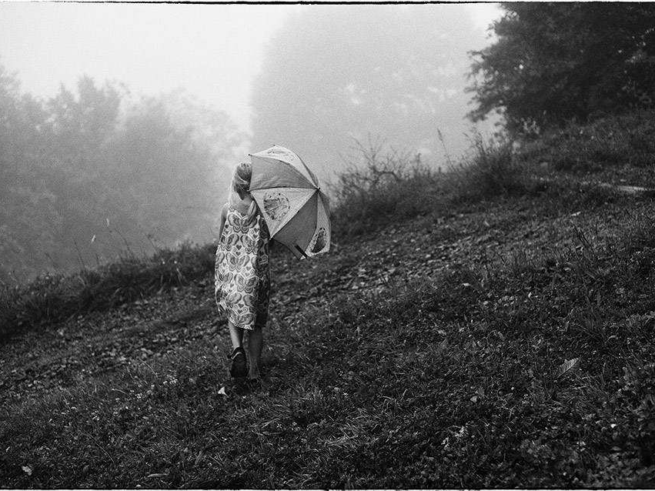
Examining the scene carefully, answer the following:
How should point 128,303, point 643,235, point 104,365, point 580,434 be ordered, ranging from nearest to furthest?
1. point 580,434
2. point 643,235
3. point 104,365
4. point 128,303

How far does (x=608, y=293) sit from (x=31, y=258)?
23.5 meters

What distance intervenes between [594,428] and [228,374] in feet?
10.7

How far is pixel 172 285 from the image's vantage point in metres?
8.66

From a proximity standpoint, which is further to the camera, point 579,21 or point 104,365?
point 579,21

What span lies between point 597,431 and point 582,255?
241 cm

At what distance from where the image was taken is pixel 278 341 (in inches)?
214

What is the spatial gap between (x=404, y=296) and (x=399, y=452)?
2178mm

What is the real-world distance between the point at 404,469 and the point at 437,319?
6.05 ft

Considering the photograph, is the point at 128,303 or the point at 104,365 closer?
the point at 104,365

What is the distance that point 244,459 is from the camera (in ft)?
12.0

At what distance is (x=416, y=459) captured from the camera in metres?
3.28

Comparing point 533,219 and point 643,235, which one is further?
point 533,219

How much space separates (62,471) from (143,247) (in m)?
25.2

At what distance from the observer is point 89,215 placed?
25.5m

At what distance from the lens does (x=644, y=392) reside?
3.06m

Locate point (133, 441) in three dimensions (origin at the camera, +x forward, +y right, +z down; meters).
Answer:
(4.12, -1.57, 1.59)

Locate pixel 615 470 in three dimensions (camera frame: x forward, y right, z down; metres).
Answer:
(2.71, 1.54, 1.21)

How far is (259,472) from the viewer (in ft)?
11.4

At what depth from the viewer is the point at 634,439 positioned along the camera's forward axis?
2788 mm

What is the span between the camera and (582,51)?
10511 millimetres

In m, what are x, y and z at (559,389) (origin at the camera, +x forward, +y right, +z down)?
(3.41, 1.56, 0.97)

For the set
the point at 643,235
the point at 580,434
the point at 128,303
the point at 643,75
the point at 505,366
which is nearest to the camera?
the point at 580,434
